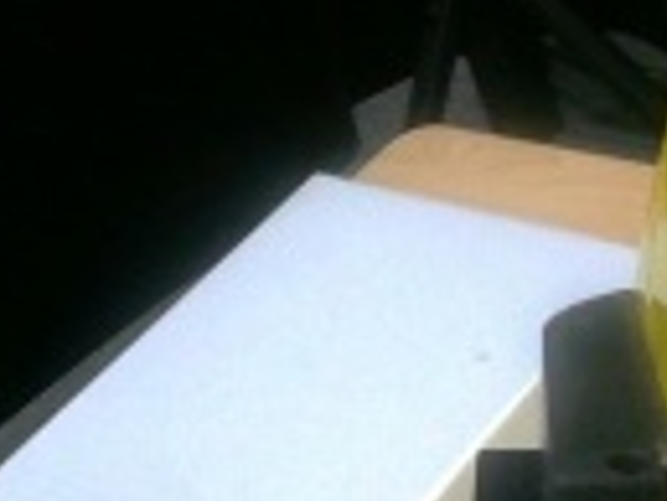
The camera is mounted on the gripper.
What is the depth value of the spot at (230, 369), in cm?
roughly 54.2 centimeters
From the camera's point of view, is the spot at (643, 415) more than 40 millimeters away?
yes
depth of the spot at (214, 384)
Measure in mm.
roughly 537 millimeters
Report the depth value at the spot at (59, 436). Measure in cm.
roughly 55.2 centimeters
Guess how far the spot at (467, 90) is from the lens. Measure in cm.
roughly 174.7 centimeters
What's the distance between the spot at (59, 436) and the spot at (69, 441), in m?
roughly 0.009 meters
